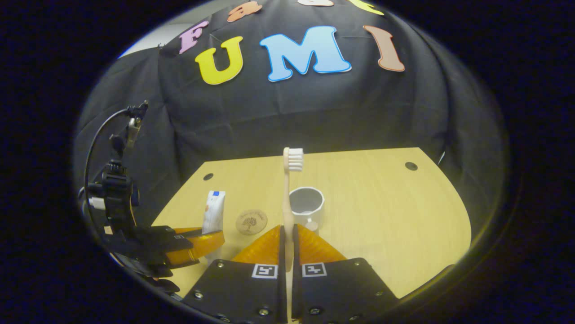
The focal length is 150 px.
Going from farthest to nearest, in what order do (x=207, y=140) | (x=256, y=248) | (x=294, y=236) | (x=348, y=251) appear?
(x=207, y=140) > (x=348, y=251) > (x=294, y=236) > (x=256, y=248)

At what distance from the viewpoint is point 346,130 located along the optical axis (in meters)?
0.58

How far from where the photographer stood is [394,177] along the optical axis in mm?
368

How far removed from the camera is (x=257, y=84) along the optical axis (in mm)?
548

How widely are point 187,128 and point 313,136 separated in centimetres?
79.5

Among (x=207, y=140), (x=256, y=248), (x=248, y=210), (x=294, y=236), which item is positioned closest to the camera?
(x=256, y=248)

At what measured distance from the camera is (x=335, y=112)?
543 millimetres

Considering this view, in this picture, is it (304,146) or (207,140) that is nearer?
(304,146)

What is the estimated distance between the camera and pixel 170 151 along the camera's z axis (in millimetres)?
717

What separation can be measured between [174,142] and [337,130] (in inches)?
41.04

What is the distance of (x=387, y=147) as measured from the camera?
22.15 inches

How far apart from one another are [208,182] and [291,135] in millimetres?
443

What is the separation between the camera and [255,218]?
35.0cm

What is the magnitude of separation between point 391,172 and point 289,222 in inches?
17.10

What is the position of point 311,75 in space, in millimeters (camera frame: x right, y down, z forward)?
(95, -424, 475)

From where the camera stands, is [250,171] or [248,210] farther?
[250,171]

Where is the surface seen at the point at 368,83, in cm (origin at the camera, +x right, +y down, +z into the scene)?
(32.7, -38.3, 42.4)

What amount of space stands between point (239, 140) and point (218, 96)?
30.8 centimetres

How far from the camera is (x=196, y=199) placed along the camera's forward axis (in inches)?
17.54

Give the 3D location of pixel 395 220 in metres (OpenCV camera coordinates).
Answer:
(0.258, 0.149, 0.250)

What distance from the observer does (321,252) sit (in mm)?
85

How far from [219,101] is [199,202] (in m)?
0.57

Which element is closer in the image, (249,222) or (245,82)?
(249,222)
